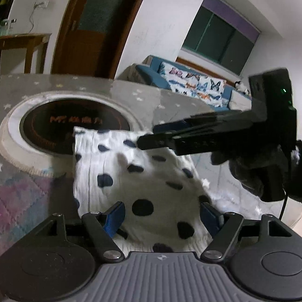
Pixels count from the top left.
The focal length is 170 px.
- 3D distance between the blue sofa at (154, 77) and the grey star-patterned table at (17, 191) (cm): 161.7
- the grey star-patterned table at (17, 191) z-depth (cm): 16.2
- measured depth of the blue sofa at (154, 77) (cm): 157.8
